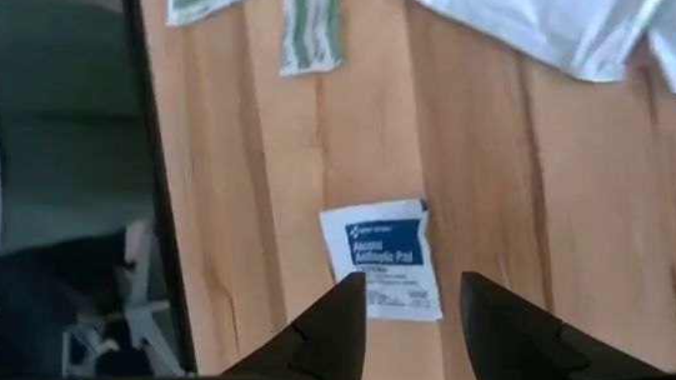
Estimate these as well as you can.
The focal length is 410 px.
the green-and-white strip at x=313, y=50 in-plane TCP correction:
40 mm left; 62 mm up
the green-and-white strip at x=313, y=50 depth from viewpoint:
176 mm
camera range to the white packet at x=374, y=231:
170 mm
